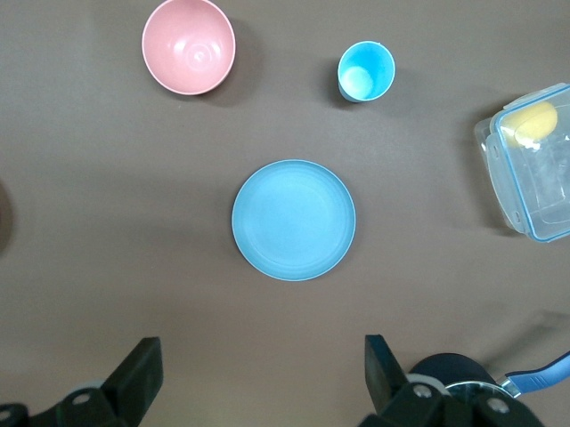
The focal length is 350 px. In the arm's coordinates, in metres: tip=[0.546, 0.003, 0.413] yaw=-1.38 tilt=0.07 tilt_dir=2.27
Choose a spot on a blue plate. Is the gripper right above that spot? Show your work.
Blue plate: pixel (294, 217)
Spot straight below the gripper: (292, 213)
Error right in the image ≈ 0.002 m
Error up in the image ≈ -0.006 m
Image right, in the arm's axes = (cos(yaw), sin(yaw)) = (cos(-1.38), sin(-1.38)) = (0.190, -0.982)
Image up, in the arm's axes = (-sin(yaw), cos(yaw)) = (0.982, 0.190)
Move = error right × image right + error up × image up = 0.002 × (0.190, -0.982) + (-0.006) × (0.982, 0.190) = (-0.006, -0.003) m
New position = tip + move = (0.546, 0.003) + (-0.006, -0.003) = (0.540, 0.000) m
Length of the move = √((-0.006)² + (-0.003)²) = 0.007 m
Lined up (within 0.02 m)? 0.007 < 0.02, so yes
